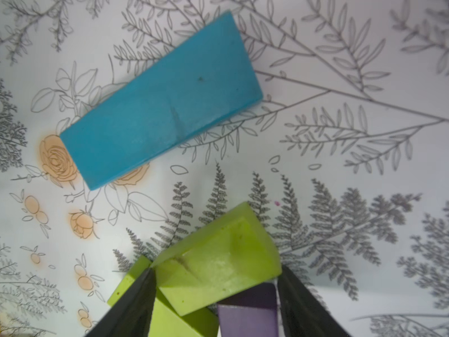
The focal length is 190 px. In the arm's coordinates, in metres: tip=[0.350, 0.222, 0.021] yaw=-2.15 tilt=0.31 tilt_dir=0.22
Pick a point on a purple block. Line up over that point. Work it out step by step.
Purple block: pixel (247, 311)
Where the gripper would land: (214, 277)
Offset right in the image ≈ 0.017 m
Offset up in the image ≈ -0.010 m
Image right, in the arm's axes = (cos(yaw), sin(yaw)) = (cos(-2.15), sin(-2.15)) = (-0.547, -0.837)
Image up, in the arm's axes = (-sin(yaw), cos(yaw)) = (0.837, -0.547)
Move = offset right × image right + offset up × image up = 0.017 × (-0.547, -0.837) + (-0.010) × (0.837, -0.547) = (-0.018, -0.009) m
Target = tip + move = (0.350, 0.222) + (-0.018, -0.009) = (0.332, 0.213) m
Length of the move = √((-0.018)² + (-0.009)²) = 0.02012 m
Lined up already (within 0.02 m)? 0.02012 ≥ 0.02, so no
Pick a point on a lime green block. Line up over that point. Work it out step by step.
Lime green block: pixel (227, 257)
Where the gripper would land: (214, 277)
Offset right in the image ≈ 0.008 m
Offset up in the image ≈ 0.017 m
Image right, in the arm's axes = (cos(yaw), sin(yaw)) = (cos(-2.15), sin(-2.15)) = (-0.547, -0.837)
Image up, in the arm's axes = (-sin(yaw), cos(yaw)) = (0.837, -0.547)
Move = offset right × image right + offset up × image up = 0.008 × (-0.547, -0.837) + 0.017 × (0.837, -0.547) = (0.010, -0.016) m
Target = tip + move = (0.350, 0.222) + (0.010, -0.016) = (0.360, 0.206) m
Length of the move = √(0.010² + (-0.016)²) = 0.019 m
Lined up already (within 0.02 m)? 0.019 < 0.02, so yes
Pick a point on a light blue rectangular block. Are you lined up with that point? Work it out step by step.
Light blue rectangular block: pixel (199, 86)
Where the gripper would land: (214, 277)
Offset right in the image ≈ -0.004 m
Offset up in the image ≈ 0.083 m
Image right, in the arm's axes = (cos(yaw), sin(yaw)) = (cos(-2.15), sin(-2.15)) = (-0.547, -0.837)
Image up, in the arm's axes = (-sin(yaw), cos(yaw)) = (0.837, -0.547)
Move = offset right × image right + offset up × image up = -0.004 × (-0.547, -0.837) + 0.083 × (0.837, -0.547) = (0.072, -0.042) m
Target = tip + move = (0.350, 0.222) + (0.072, -0.042) = (0.422, 0.180) m
Length of the move = √(0.072² + (-0.042)²) = 0.083 m
Lined up (within 0.02 m)? 0.083 ≥ 0.02, so no
